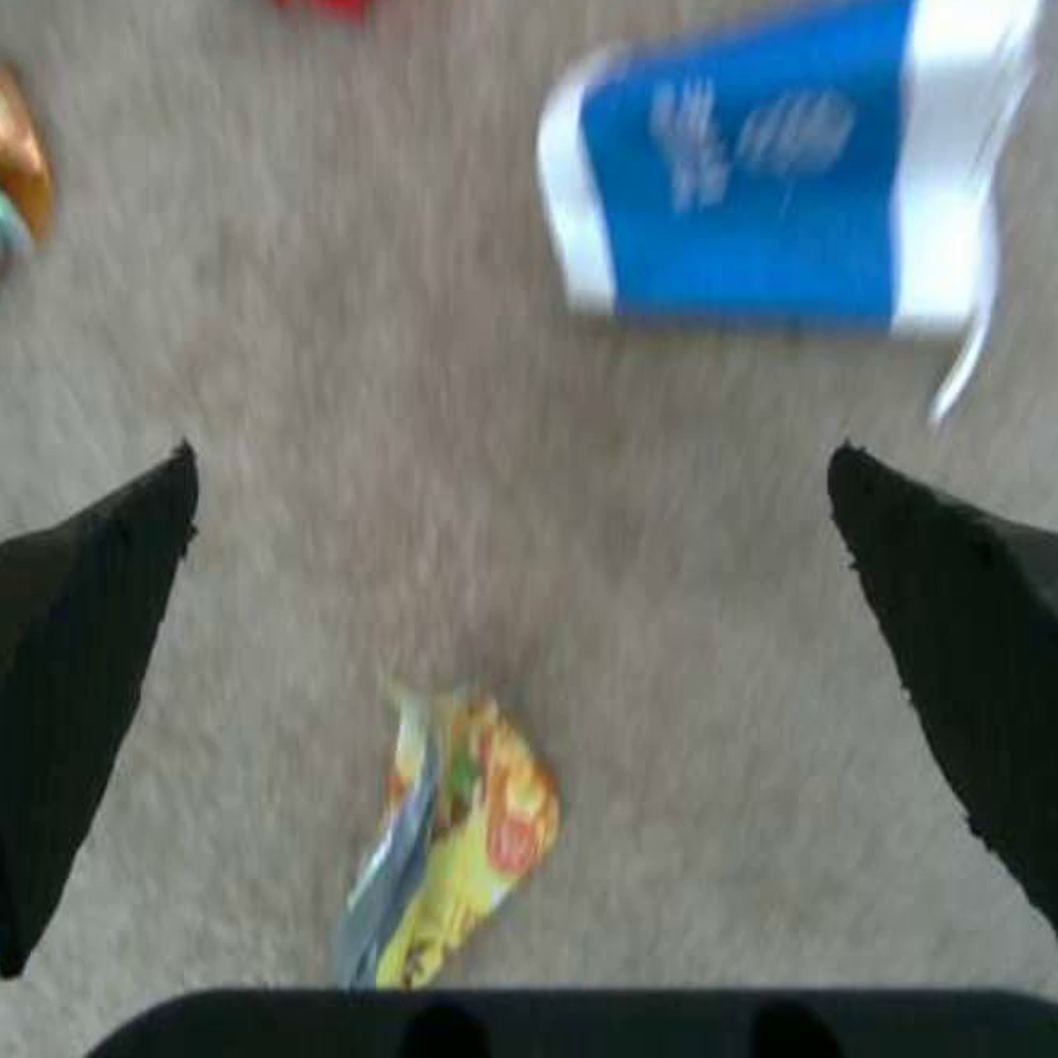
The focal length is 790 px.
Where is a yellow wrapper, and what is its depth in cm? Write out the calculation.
Pixel: (453, 834)
Endpoints: (380, 832), (537, 867)
Span in pixels = √((537 − 380)² + (867 − 832)²) = 161 px
True span ≈ 4.7 cm
Depth = focal length × true span ÷ span in pixels = 790 × 4.7 ÷ 161 = 23.1 cm
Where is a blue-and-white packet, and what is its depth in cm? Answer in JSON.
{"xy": [789, 194], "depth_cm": 19.6}
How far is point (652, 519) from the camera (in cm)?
23.9
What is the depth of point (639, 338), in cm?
24.6
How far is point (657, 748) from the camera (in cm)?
23.2
